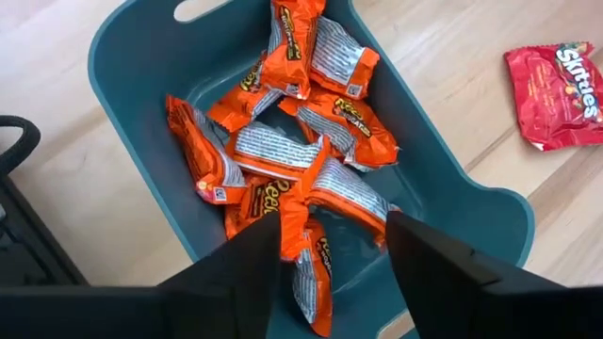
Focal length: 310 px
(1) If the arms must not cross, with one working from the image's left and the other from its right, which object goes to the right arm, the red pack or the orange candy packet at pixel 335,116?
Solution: The red pack.
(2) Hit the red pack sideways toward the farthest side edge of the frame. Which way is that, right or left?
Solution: Left.
